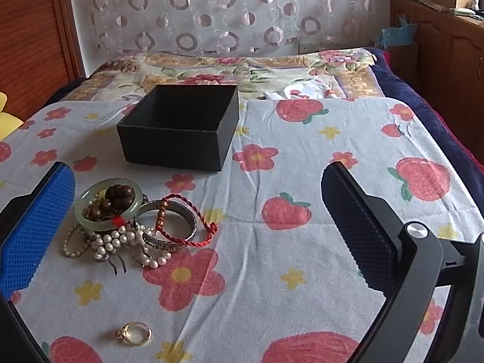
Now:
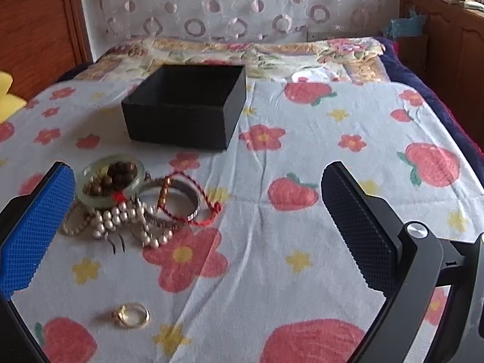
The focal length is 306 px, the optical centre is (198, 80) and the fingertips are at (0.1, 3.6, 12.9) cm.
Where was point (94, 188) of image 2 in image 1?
[93, 212]
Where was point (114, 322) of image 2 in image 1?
[118, 340]
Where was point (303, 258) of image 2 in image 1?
[297, 276]
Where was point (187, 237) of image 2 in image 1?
[185, 258]
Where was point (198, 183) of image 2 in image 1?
[193, 205]
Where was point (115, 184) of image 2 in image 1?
[114, 208]
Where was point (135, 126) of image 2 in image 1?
[131, 148]
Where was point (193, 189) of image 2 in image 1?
[189, 211]
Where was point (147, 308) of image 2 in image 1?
[149, 326]
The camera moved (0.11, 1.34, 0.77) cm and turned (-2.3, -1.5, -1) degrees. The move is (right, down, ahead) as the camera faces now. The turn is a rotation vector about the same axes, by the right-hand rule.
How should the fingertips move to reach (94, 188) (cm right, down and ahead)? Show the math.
Match in image 1: (93, 212)
Lens distortion: too large to triangulate
Depth by eye ≈ 26.2 cm
Right of the camera ≈ -9.7 cm
Down from the camera ≈ 10.1 cm
From the fingertips = (right, down, depth) - fingertips = (-9.7, 10.1, 26.2) - (0.1, 3.6, 12.9) = (-9.8, 6.5, 13.3) cm
Would closing now pinch that exact spot? no
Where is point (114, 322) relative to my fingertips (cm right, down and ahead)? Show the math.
Match in image 1: (118, 340)
Lens distortion: too large to triangulate
Depth by eye ≈ 16.0 cm
Right of the camera ≈ -6.0 cm
Down from the camera ≈ 17.2 cm
From the fingertips = (right, down, depth) - fingertips = (-6.0, 17.2, 16.0) - (0.1, 3.6, 12.9) = (-6.1, 13.6, 3.1) cm
Would closing now pinch that exact spot? no
